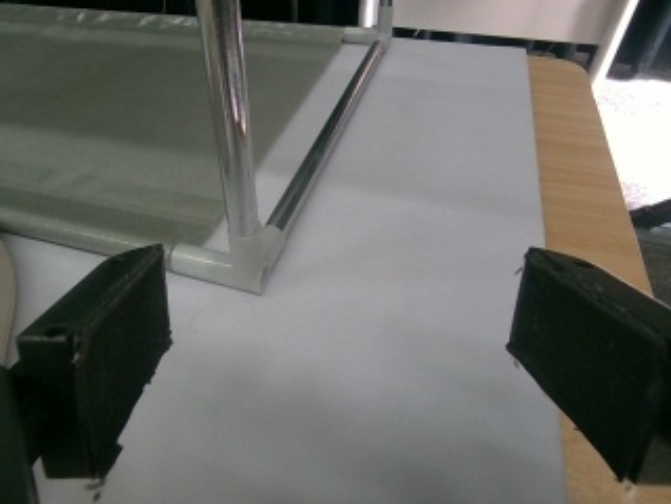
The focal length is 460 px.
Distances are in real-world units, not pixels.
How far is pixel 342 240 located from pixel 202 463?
100 mm

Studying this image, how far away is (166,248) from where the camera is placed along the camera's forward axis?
0.566 ft

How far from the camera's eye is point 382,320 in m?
0.159

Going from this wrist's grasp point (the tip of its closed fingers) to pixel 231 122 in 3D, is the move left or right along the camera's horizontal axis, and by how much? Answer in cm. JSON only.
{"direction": "left", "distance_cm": 2.7}

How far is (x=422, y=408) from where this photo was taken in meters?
0.135

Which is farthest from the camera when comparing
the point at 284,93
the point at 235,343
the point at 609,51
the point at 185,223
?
the point at 609,51

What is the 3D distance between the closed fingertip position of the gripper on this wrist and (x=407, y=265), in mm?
73

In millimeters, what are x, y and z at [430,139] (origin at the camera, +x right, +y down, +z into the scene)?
(51, -61, 252)

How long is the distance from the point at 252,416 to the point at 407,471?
0.147 ft

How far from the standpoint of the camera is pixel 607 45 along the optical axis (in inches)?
50.69

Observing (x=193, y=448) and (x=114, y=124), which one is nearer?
(x=193, y=448)

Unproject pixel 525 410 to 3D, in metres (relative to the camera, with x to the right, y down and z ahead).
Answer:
(0.054, 0.046, 0.136)

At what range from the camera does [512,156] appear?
0.241 meters

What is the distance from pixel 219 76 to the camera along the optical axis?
113mm

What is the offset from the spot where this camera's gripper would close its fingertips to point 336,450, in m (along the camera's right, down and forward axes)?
(0.001, 0.048, 0.012)

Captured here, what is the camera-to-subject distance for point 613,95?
5.236 ft

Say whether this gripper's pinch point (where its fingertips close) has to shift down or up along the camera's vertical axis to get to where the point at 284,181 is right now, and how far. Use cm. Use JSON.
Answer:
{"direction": "up", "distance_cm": 4.0}

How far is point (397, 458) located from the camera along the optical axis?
124 mm

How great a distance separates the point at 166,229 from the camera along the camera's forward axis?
183 millimetres

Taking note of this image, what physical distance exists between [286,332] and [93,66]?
0.279 metres

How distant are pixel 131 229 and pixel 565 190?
0.654 feet

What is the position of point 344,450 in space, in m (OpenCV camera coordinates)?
(0.002, 0.054, 0.125)

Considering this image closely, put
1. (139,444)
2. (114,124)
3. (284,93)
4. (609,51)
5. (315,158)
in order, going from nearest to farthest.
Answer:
(139,444) → (315,158) → (114,124) → (284,93) → (609,51)

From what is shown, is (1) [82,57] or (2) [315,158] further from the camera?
(1) [82,57]

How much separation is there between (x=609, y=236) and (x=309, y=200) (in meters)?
0.129

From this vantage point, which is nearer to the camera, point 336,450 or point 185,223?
point 336,450
